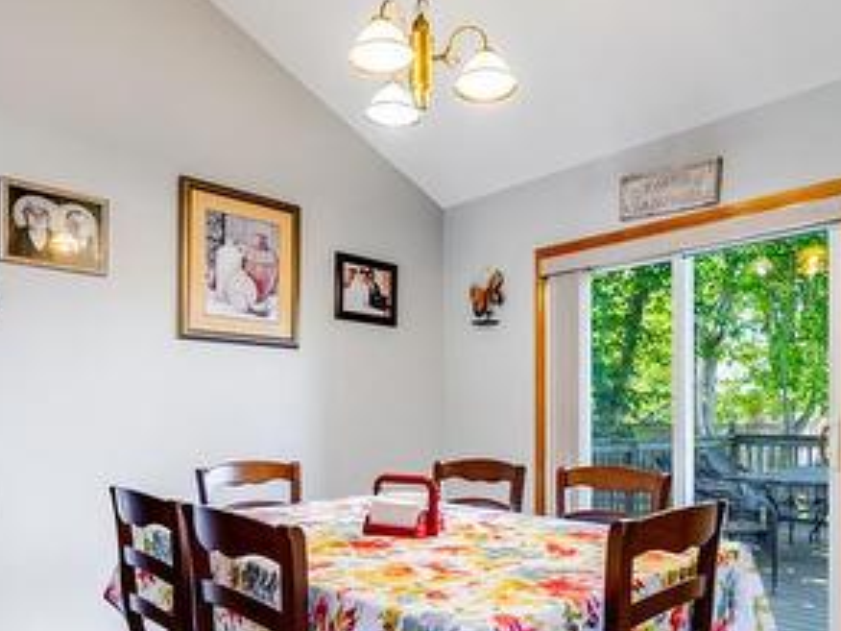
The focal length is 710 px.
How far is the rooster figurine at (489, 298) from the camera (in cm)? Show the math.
Edge pixels: (492, 269), (493, 326)
Real size ≈ 31.5 cm
Size in pixels = √((493 - 492)² + (326 - 269)²) = 57 px
Distance from the camera = focal length × real size / size in pixels = 710 × 31.5 / 57 = 392.4 cm
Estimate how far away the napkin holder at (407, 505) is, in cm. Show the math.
Edge pixels: (363, 520), (442, 520)
Real size ≈ 21.0 cm
Size in pixels = 442 - 363 = 79 px
Distance from the camera = focal length × real size / size in pixels = 710 × 21.0 / 79 = 188.7 cm
